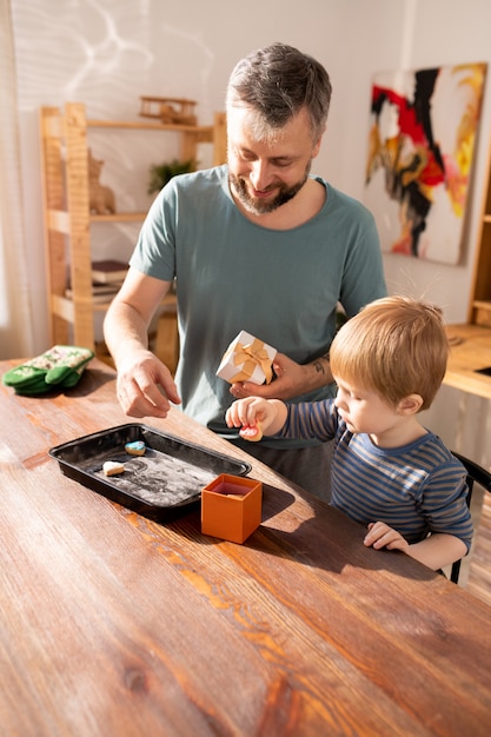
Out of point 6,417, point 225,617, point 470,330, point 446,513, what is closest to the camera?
point 225,617

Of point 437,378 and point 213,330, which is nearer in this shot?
point 437,378

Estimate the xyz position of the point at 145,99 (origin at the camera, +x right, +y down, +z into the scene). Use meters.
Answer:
(-0.53, -1.43, 3.59)

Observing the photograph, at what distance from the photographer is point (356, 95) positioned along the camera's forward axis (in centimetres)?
436

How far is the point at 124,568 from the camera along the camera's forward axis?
109 centimetres

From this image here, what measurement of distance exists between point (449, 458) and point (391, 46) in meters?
3.46

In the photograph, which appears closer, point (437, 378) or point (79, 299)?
point (437, 378)

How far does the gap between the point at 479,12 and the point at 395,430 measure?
3.03m

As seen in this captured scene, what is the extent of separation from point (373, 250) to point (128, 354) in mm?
684

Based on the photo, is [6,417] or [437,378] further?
[6,417]

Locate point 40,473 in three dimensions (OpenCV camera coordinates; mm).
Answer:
(-425, 219, 1396)

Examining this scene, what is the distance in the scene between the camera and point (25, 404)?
5.87 ft

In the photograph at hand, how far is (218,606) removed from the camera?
1.00 meters

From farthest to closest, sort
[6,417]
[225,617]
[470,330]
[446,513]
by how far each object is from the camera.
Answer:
1. [470,330]
2. [6,417]
3. [446,513]
4. [225,617]

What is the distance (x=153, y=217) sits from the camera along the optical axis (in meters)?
1.73

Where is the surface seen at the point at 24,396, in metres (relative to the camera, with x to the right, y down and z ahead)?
(-0.61, 0.08, 1.85)

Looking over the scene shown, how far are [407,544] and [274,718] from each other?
50cm

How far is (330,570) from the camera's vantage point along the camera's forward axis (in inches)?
43.3

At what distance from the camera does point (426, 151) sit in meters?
3.82

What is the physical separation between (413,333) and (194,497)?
0.51 m

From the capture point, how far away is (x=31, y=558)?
3.64ft

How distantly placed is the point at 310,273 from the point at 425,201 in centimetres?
248

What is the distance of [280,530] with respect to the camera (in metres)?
1.22
